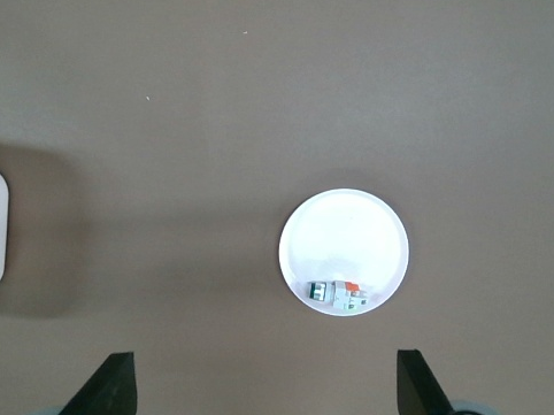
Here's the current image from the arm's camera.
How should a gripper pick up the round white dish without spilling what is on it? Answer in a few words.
Grip the rim, keep it level

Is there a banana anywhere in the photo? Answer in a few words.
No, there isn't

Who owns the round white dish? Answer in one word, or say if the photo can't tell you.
Unknown

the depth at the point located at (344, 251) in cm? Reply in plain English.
64.5 cm, roughly.

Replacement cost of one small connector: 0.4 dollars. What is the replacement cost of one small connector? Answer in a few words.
0.4 dollars

